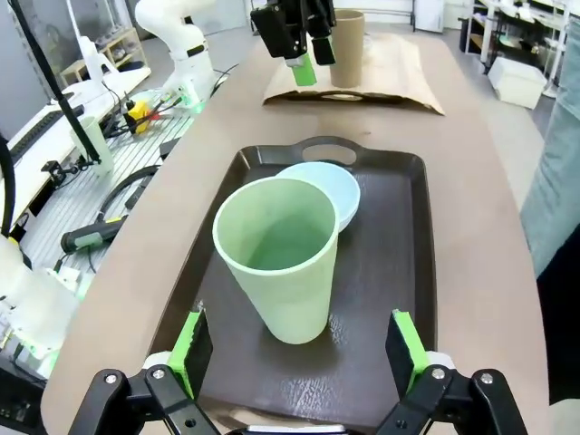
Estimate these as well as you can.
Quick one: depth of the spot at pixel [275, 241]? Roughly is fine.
It's 286 millimeters away.

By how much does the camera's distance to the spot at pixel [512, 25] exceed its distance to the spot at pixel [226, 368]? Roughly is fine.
The gap is 1643 millimeters.

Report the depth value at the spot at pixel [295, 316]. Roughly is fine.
Estimated at 255 millimeters.

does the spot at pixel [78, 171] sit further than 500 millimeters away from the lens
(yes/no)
yes

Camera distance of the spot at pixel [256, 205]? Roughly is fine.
255 millimeters, roughly.

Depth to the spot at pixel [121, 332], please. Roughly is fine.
That's 354 millimeters.

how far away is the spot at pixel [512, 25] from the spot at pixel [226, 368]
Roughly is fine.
Estimated: 3111 millimeters.

